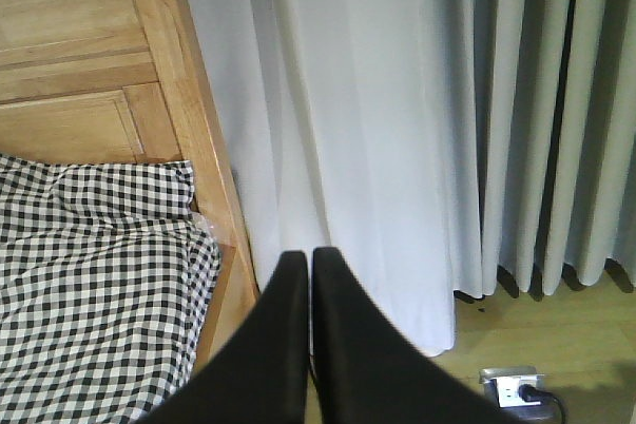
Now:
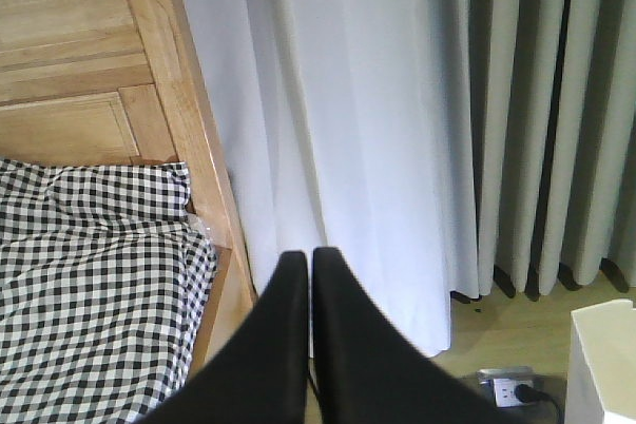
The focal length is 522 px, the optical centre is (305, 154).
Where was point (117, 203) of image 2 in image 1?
[121, 201]
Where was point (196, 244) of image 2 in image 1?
[200, 242]
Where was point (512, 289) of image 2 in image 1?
[515, 289]
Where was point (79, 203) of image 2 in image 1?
[84, 200]
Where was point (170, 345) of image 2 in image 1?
[174, 343]
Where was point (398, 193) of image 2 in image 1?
[401, 192]
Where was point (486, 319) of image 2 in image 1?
[490, 318]
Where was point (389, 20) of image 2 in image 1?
[394, 19]
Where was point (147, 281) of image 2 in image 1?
[151, 278]
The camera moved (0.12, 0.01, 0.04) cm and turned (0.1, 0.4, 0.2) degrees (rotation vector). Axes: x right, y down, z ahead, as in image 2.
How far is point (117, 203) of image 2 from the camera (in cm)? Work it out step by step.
Match in image 1: (121, 201)
Lens distortion: small
With the camera's turn undone = (121, 201) rotated by (-0.1, -0.4, -0.2) degrees = (117, 203)
Parallax in x = 117 - 117 = 0 px, too small to triangulate
Depth: about 88.8 cm
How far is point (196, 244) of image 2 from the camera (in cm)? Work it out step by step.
Match in image 1: (200, 242)
Lens distortion: small
With the camera's turn undone = (200, 242) rotated by (-0.1, -0.4, -0.2) degrees = (196, 243)
Parallax in y = 243 - 244 = -1 px, too small to triangulate
Depth: about 88.5 cm
